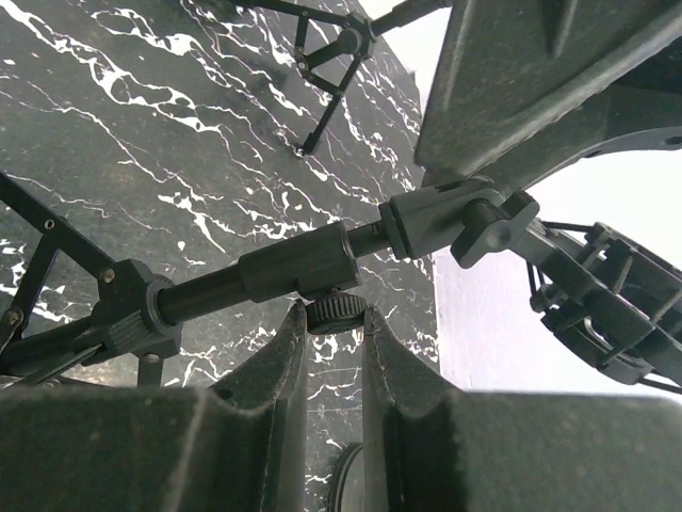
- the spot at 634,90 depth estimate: 158 mm
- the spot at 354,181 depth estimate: 529 mm
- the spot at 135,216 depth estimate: 263 mm
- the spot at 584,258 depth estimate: 179 mm
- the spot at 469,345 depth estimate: 671 mm
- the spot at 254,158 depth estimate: 371 mm
